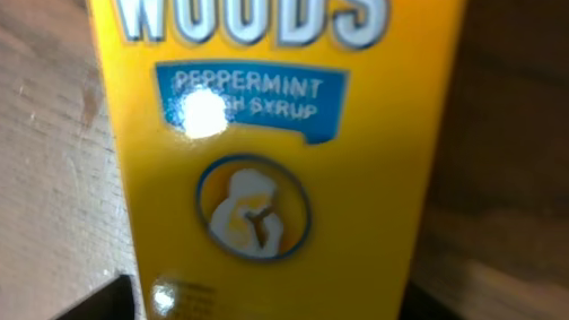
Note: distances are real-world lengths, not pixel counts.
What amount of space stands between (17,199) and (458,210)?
15.5cm

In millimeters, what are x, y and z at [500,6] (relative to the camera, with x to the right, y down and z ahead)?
(48, -34, 85)

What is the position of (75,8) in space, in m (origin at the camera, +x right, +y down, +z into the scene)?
(-0.060, -0.043, 0.102)

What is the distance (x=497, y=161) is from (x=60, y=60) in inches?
5.06

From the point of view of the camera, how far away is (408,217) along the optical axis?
4.7 cm

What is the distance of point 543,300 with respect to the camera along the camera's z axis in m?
0.112

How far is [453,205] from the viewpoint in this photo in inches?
4.14

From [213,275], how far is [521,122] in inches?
3.29

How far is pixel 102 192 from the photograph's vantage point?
126mm

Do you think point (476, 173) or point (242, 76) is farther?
point (476, 173)

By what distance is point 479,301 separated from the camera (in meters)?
0.116

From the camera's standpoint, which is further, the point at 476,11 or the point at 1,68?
the point at 1,68

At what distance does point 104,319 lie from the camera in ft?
0.234

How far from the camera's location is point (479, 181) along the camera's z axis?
3.99 inches

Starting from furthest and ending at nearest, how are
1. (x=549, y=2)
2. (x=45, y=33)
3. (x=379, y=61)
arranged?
(x=45, y=33) > (x=549, y=2) > (x=379, y=61)

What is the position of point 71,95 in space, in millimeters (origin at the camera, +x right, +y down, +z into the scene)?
(-68, -21, 113)

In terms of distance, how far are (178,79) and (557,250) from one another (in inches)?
4.44

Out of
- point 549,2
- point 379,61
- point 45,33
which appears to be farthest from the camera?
point 45,33

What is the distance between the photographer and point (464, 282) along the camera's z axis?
11.4cm

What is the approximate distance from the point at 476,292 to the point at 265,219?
95 mm

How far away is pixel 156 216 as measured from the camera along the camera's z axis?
54mm

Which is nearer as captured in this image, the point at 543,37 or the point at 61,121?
the point at 543,37

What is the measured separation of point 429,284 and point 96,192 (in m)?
0.116
